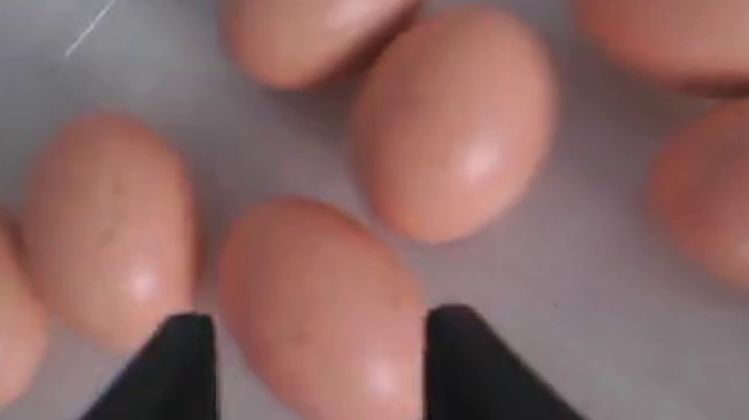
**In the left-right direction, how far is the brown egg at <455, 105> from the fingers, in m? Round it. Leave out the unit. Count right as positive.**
0.03

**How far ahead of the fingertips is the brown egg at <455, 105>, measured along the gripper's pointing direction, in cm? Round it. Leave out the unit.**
9

